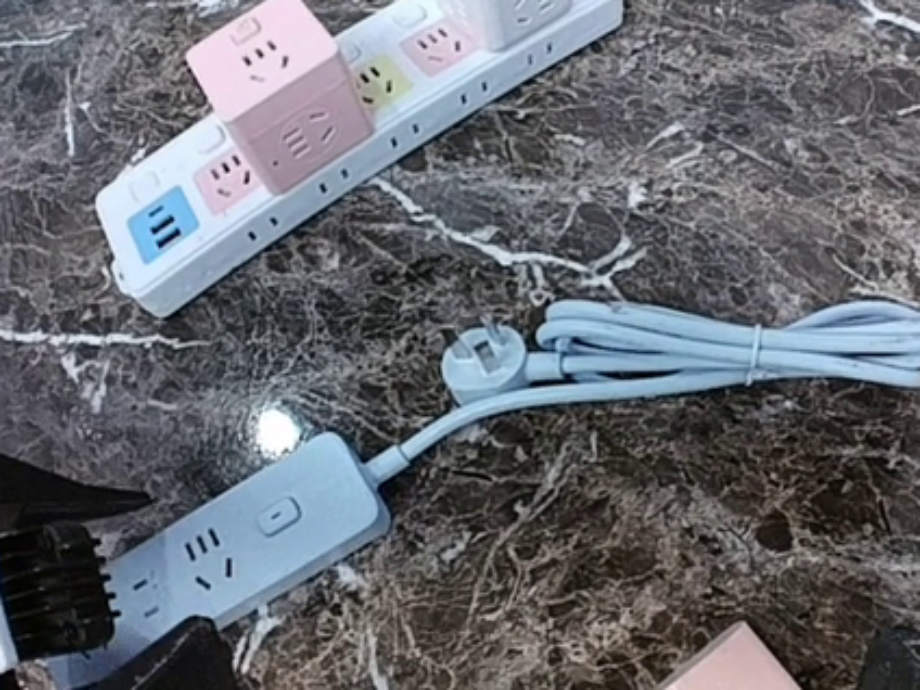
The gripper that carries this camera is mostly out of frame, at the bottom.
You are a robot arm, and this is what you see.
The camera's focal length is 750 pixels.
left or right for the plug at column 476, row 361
left

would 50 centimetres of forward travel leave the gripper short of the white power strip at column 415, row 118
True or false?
false

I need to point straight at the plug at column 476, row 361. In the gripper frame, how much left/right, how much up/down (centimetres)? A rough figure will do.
3 centimetres left, 7 centimetres down

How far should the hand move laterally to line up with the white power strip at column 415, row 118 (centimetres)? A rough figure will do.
7 centimetres left

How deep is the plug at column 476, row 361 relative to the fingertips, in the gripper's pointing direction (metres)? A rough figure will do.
around 0.20 metres

